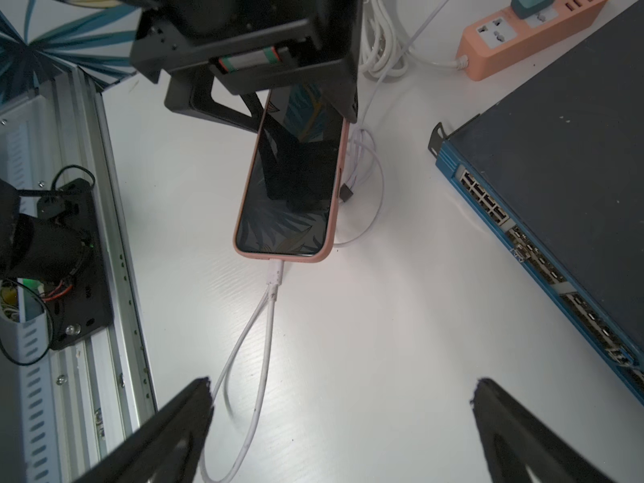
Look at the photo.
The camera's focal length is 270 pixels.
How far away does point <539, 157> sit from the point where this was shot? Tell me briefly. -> 233 millimeters or so.
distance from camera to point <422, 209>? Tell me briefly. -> About 288 millimeters from the camera.
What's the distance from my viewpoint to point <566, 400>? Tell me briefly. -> 220 millimeters.
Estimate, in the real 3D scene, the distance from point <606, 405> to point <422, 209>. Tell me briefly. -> Straight line: 222 millimeters.
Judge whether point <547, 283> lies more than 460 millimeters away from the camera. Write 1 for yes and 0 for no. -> 0
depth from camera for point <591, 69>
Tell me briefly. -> It's roughly 242 millimeters from the lens.
